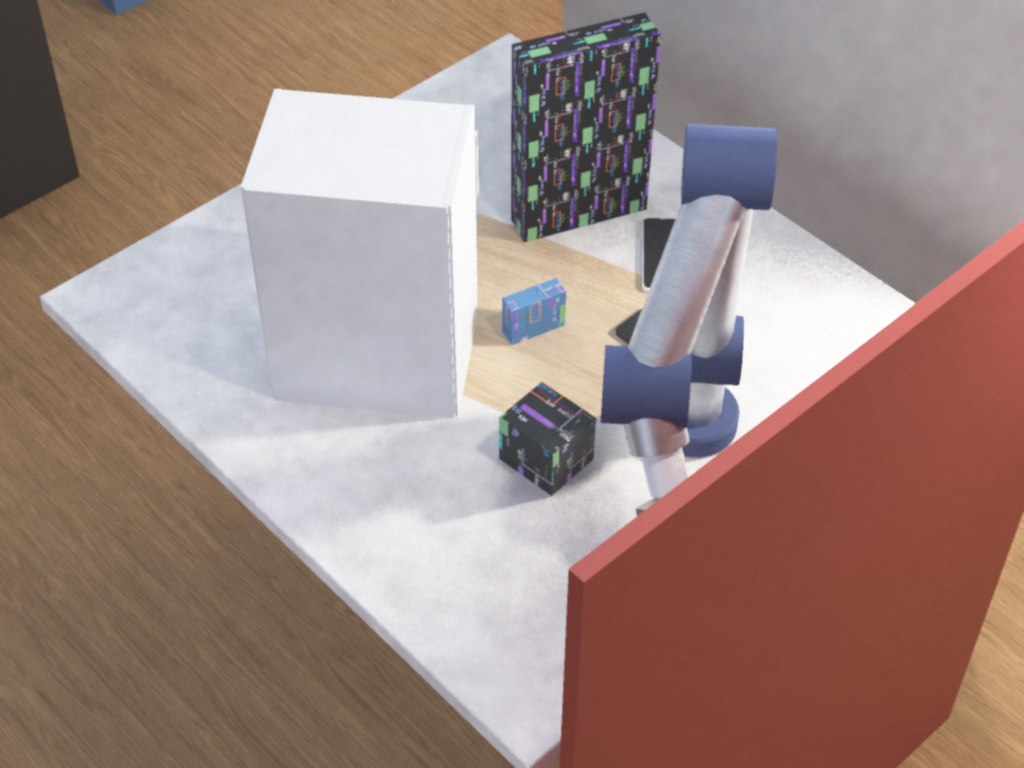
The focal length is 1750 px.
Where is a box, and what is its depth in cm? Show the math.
Location: (546, 438)
Endpoints: (507, 410), (586, 465)
Size in pixels = sqrt((586 - 507)^2 + (465 - 410)^2) = 96 px
Physical size ≈ 12.3 cm
Depth = focal length * physical size / size in pixels = 1750 * 12.3 / 96 = 224.2 cm
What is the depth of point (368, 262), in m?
2.06
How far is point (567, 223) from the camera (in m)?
2.47
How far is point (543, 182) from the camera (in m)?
2.39
